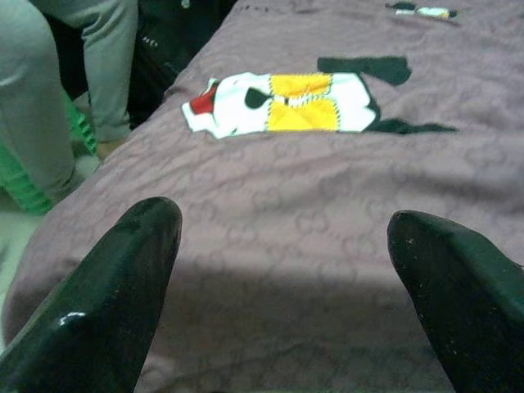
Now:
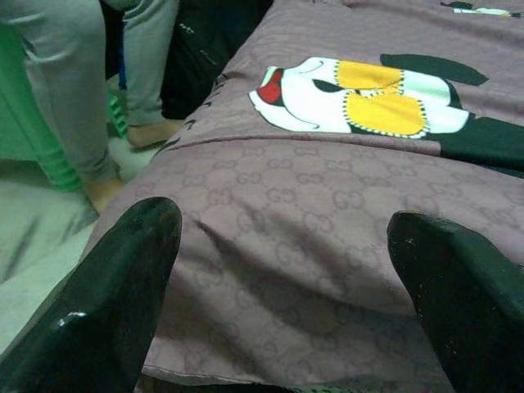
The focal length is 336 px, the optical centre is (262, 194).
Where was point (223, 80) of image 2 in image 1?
[168, 95]
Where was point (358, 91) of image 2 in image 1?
[287, 99]
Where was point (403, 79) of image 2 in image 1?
[330, 84]
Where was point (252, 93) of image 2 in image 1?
[186, 108]
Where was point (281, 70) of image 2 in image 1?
[218, 81]
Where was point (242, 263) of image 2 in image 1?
hidden
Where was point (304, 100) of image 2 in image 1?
[235, 111]
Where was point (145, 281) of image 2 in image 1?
on the gripper
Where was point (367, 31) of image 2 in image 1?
[309, 36]
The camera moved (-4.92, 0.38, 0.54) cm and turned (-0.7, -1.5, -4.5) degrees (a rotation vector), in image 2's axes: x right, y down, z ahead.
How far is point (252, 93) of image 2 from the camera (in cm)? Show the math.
In image 1: (186, 108)
Lens distortion: small
Without the rotation = (186, 108) rotated by (0.7, 1.5, 4.5) degrees = (202, 99)
Disparity in x = 202 − 252 = -50 px
Pixels from centre = 202 − 262 = -60 px
Depth = (focal length × move right − pixels from centre × move ahead) ÷ disparity = (336 × (-4.92) − (-60) × 0.54) ÷ (-50) = (-1653.12 − (-32.4)) ÷ (-50) = -1620.72 ÷ (-50) = 32.4 cm
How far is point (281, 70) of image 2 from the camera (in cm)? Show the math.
In image 1: (218, 81)
Lens distortion: small
Without the rotation = (218, 81) rotated by (0.7, 1.5, 4.5) degrees = (236, 74)
Disparity in x = 236 − 281 = -45 px
Pixels from centre = 236 − 262 = -26 px
Depth = (focal length × move right − pixels from centre × move ahead) ÷ disparity = (336 × (-4.92) − (-26) × 0.54) ÷ (-45) = (-1653.12 − (-14.04)) ÷ (-45) = -1639.08 ÷ (-45) = 36.4 cm
